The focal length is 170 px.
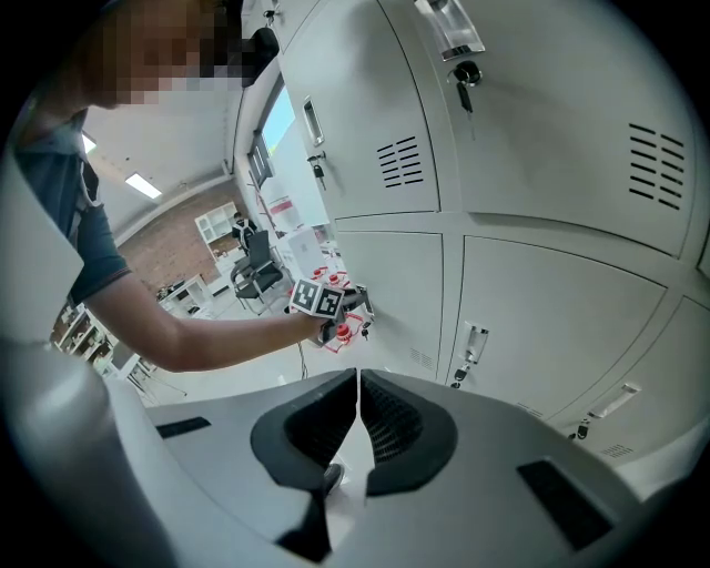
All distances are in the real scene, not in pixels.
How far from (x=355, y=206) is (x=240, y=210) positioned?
15.123ft

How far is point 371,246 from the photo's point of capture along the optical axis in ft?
1.114

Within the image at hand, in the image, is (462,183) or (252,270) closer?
(462,183)

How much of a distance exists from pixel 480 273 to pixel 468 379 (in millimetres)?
272

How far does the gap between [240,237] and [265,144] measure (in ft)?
5.648

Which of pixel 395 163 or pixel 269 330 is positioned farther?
pixel 269 330

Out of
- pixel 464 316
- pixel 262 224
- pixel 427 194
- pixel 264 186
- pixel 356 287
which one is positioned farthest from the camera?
pixel 262 224

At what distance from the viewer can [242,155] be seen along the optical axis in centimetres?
254.4

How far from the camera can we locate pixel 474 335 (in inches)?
9.75

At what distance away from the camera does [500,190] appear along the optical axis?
124mm

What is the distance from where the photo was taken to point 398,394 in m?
0.068

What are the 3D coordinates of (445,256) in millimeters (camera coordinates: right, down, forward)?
(125, -37, 224)

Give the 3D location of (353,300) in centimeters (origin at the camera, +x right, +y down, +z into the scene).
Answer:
(-1.3, 4.5, 42.2)

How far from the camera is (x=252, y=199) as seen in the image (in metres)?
2.991

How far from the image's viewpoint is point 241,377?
78.4 centimetres

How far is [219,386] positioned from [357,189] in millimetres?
1273

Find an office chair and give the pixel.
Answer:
(257, 266)

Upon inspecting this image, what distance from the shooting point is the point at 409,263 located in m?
0.284
